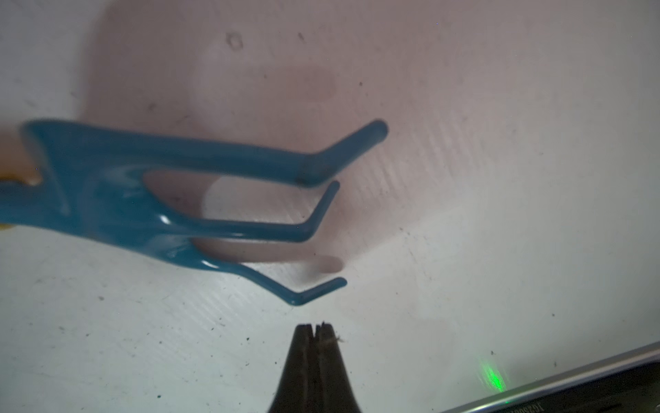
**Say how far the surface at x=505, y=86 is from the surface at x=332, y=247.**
about 85 mm

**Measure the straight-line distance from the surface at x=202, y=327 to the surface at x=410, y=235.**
about 116 mm

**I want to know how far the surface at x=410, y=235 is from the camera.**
about 105 mm

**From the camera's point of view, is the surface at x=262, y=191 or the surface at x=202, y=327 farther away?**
the surface at x=202, y=327

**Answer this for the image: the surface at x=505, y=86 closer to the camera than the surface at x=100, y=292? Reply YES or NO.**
YES

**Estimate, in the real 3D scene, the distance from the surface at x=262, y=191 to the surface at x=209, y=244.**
about 34 mm

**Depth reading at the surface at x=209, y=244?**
about 101 mm

